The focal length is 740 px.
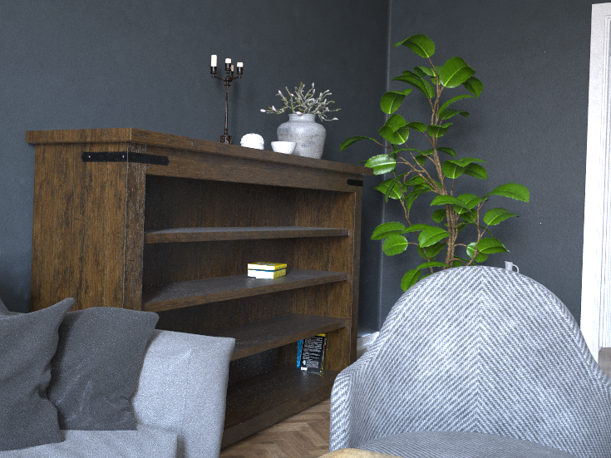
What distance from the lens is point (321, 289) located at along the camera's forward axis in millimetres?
3972

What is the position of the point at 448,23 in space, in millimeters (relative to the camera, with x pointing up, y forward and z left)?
(1413, 5063, -983)

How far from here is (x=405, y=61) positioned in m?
5.21

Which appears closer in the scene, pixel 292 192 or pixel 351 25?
pixel 292 192

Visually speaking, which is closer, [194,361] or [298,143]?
[194,361]

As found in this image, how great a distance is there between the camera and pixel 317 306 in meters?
3.99

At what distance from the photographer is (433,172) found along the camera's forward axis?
512 cm

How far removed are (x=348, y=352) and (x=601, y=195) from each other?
6.49ft

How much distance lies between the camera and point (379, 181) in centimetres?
524

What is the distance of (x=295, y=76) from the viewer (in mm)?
4072

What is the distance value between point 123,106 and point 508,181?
2.90 meters

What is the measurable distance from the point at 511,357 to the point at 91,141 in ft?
4.58

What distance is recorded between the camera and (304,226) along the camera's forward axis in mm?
4016

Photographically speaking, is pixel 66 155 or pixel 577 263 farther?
pixel 577 263

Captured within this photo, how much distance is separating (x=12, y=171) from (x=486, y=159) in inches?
133

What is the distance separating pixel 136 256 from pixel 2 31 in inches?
33.2

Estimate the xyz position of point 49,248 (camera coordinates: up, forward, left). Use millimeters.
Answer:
(-66, 2415, 844)

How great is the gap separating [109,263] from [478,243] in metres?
2.14

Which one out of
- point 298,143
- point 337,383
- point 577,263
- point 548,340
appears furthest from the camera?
point 577,263

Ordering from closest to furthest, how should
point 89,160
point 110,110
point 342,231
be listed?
point 89,160
point 110,110
point 342,231

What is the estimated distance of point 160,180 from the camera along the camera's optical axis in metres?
3.00

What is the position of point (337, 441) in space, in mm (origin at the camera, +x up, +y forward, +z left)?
(-469, 1638, -71)

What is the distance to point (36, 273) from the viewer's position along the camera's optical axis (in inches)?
96.1
